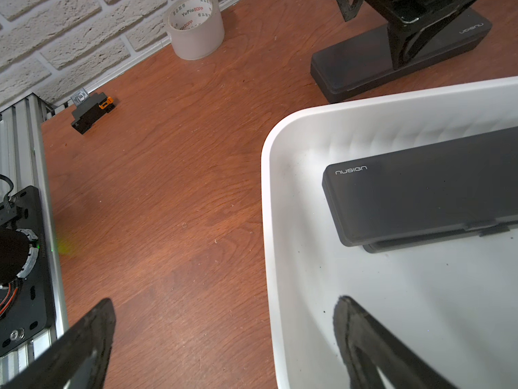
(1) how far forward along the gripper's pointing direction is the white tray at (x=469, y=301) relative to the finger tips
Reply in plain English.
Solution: Counting only the direction the gripper points, the white tray is ahead of the jaw tips by 0.070 metres.
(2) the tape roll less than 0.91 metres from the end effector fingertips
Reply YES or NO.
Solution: YES
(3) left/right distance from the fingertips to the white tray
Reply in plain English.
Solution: To be in line with the white tray, the fingertips should slide 0.203 metres right.
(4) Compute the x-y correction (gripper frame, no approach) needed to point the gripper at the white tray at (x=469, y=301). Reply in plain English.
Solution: To center the white tray at (x=469, y=301) on the tool axis, the gripper moves 0.203 metres right and 0.084 metres down.
